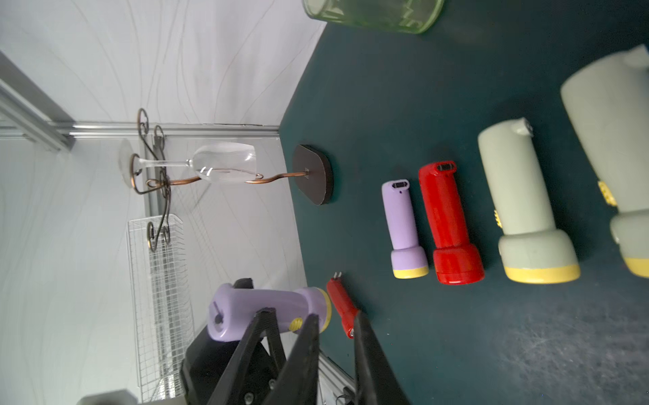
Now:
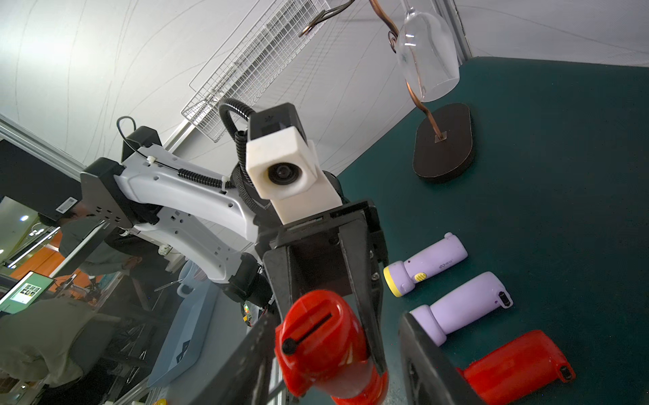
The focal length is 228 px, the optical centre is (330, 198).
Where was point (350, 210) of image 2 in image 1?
moved
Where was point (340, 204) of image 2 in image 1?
moved
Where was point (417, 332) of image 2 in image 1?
on the gripper
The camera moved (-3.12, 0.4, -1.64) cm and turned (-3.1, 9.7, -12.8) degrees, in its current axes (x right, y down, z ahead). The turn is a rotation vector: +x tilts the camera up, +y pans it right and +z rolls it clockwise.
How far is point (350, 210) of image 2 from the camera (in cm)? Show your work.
Same point in image 1: it moved, so can't triangulate
Depth by eye: about 19.6 cm
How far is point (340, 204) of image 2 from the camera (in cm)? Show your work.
Same point in image 1: it moved, so can't triangulate
Depth by eye: about 21.0 cm
